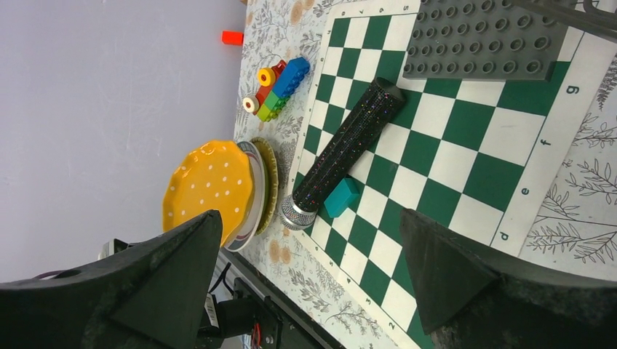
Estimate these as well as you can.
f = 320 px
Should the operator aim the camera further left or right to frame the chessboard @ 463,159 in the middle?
Right
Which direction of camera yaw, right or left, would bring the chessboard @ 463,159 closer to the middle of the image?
Right
